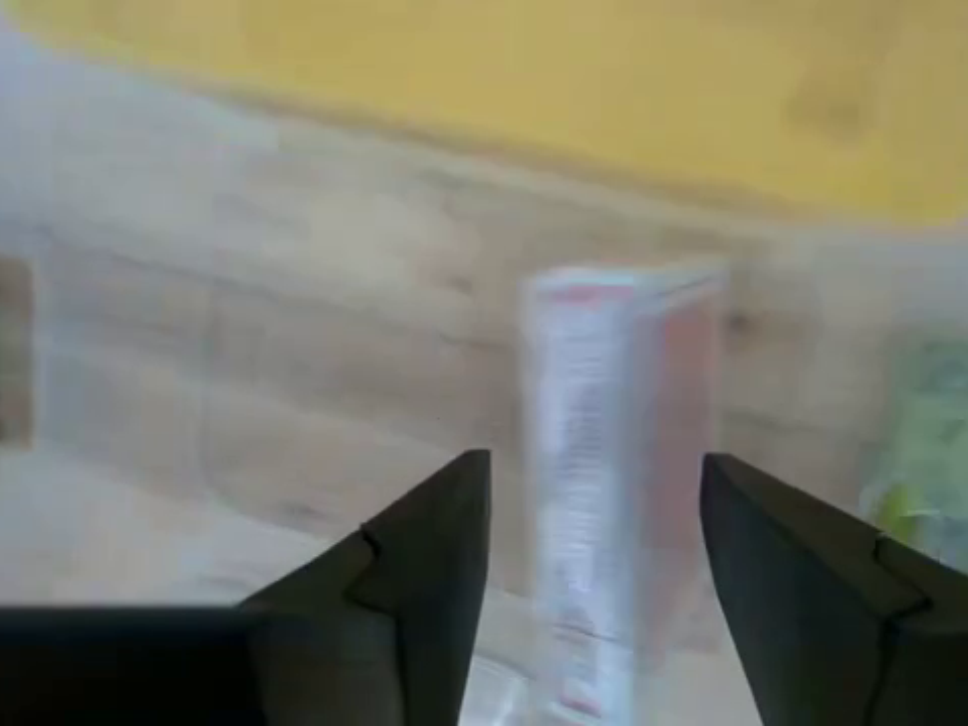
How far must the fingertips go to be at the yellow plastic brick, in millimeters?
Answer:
Distance is 118 millimeters.
